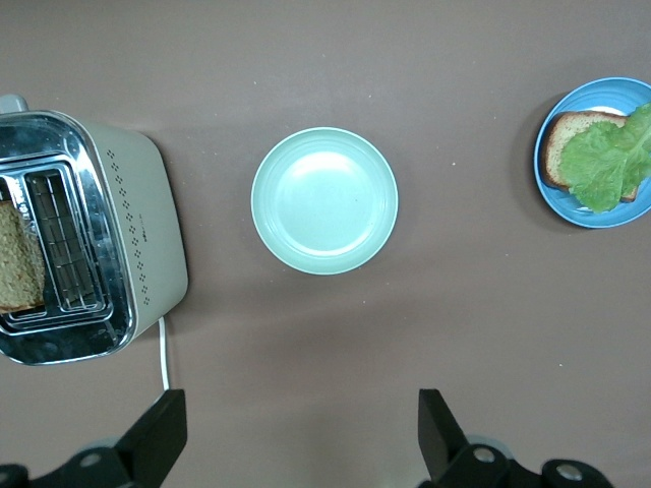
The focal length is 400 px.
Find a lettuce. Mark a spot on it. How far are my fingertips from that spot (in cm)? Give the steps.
Where the fingertips would meet: at (303, 397), depth ~ 16.4 cm
Lettuce: at (604, 165), depth ~ 50.4 cm
Ahead = object depth - fingertip depth = 50.4 - 16.4 = 34.0 cm
Right of the fingertips ~ 36.6 cm
Down from the fingertips ~ -17.0 cm
Straight-line distance = sqrt(ahead**2 + right**2 + down**2) = sqrt(34.0**2 + 36.6**2 + (-17.0)**2) = 52.8 cm
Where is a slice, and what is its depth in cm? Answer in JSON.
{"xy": [568, 124], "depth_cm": 52.3}
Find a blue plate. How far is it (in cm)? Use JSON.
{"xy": [617, 96], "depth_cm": 53.3}
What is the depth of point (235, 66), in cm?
52.7
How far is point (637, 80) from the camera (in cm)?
51.9
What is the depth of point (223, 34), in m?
0.520
